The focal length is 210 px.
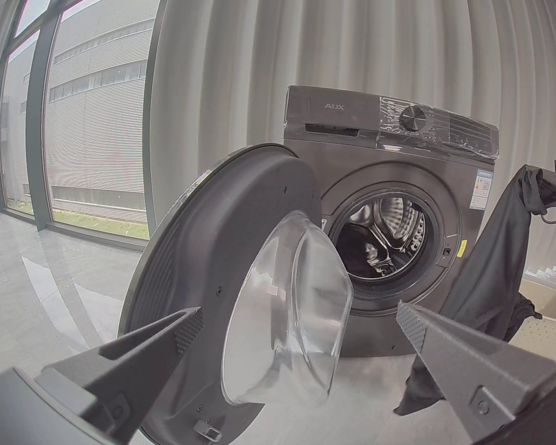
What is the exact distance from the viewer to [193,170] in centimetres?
86.5

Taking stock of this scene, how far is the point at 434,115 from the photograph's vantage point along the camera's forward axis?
37.2 centimetres

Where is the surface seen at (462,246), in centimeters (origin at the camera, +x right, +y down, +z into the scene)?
(52.8, 8.1, 46.7)

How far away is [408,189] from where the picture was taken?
450 mm

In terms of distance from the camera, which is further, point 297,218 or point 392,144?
point 392,144

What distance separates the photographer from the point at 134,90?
3.089 ft

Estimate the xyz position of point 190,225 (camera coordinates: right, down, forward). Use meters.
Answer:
(-0.061, 0.003, 0.141)

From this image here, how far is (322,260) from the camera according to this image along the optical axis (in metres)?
0.352

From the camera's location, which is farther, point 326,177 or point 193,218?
point 326,177

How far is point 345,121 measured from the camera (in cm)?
40.6

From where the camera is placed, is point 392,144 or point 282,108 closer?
point 392,144

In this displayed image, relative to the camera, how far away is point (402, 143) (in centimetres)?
40.4

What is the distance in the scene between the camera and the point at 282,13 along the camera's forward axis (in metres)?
0.623

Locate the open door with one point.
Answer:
(233, 282)

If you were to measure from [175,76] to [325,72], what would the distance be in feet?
2.184

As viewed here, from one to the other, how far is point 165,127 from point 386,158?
0.909 metres

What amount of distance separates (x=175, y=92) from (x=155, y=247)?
3.119ft

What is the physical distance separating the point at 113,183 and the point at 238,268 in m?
1.523
